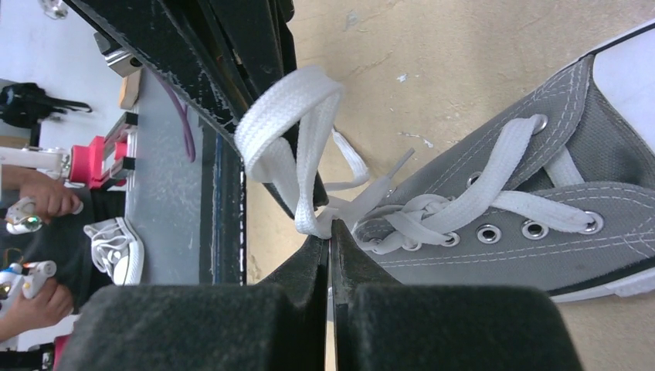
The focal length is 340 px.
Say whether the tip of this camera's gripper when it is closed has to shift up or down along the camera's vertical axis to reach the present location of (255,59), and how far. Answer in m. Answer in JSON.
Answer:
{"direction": "up", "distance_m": 0.052}

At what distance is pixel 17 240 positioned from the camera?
78.1 cm

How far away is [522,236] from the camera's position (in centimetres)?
13.0

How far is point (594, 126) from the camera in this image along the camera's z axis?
11.7 centimetres

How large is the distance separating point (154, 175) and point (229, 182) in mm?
319

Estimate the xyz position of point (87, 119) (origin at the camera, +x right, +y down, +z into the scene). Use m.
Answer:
(-1.645, -0.480, 2.216)

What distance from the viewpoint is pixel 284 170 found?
0.108 metres

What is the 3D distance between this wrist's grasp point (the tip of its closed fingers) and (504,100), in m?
0.120

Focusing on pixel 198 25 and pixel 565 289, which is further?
pixel 565 289

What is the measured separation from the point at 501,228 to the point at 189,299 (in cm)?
12.8

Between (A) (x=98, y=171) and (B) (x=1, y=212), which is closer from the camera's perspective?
(B) (x=1, y=212)

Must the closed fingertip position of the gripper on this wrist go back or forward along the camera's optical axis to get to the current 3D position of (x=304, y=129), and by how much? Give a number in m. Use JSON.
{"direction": "back", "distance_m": 0.048}

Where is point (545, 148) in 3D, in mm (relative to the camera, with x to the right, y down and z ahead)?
(80, -16, 125)

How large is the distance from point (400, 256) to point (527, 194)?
0.064 metres

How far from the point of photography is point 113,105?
228.4 cm

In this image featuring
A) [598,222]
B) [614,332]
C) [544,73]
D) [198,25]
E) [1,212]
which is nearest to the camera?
[198,25]

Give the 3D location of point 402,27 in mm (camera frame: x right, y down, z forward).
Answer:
(50, -117, 239)

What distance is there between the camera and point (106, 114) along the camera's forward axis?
7.423 ft

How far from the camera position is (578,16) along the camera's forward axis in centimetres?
16.0

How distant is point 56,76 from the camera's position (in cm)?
212.5

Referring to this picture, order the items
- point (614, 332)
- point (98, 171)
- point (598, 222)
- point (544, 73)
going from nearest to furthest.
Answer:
point (598, 222)
point (614, 332)
point (544, 73)
point (98, 171)

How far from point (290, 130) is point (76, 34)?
2.845 m

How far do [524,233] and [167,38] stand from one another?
136mm

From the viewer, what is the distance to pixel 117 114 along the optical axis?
229.3 centimetres

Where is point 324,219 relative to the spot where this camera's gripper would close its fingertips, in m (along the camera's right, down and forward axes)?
(-0.002, -0.004, -0.016)

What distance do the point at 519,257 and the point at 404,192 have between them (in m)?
0.060
